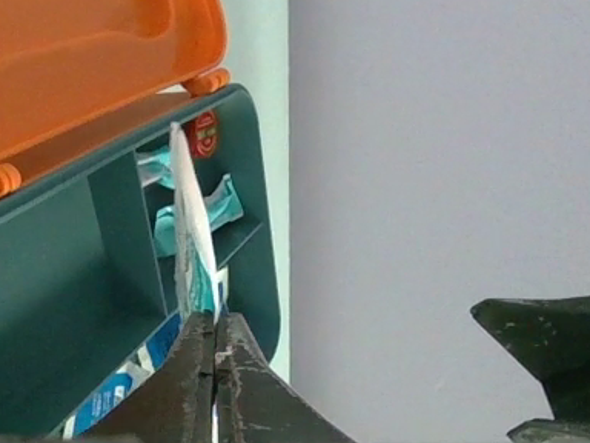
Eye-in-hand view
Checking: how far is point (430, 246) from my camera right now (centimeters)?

76.1 centimeters

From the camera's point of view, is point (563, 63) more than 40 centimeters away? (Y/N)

Y

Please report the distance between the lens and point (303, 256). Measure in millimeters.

810 millimeters

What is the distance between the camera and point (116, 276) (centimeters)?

26.3 centimeters

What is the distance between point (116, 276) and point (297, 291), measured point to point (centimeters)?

56.5 centimeters

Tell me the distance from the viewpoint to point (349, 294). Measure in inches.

31.5 inches

